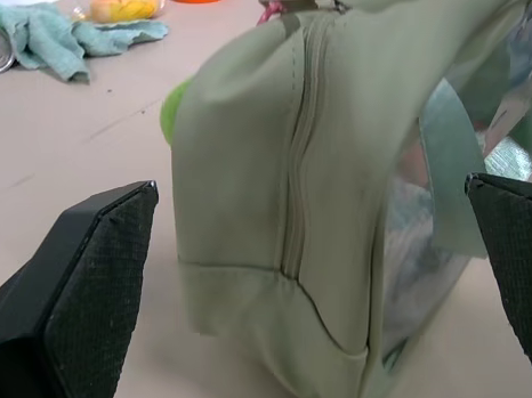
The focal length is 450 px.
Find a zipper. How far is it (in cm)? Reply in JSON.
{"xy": [314, 82], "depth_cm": 13.3}
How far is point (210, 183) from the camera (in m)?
0.153
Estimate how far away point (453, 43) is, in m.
0.126
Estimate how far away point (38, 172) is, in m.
0.341
